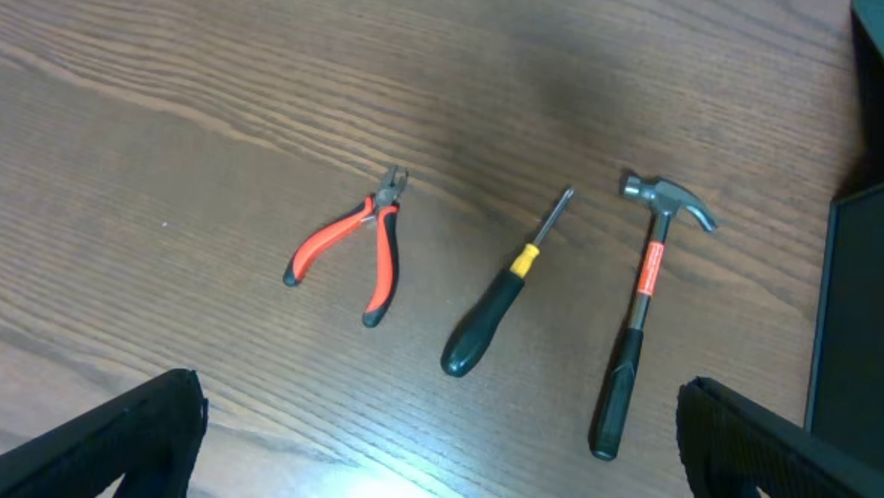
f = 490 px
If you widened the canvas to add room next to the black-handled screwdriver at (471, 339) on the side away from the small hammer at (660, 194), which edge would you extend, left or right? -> left
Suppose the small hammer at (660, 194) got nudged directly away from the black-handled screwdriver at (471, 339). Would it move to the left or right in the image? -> right
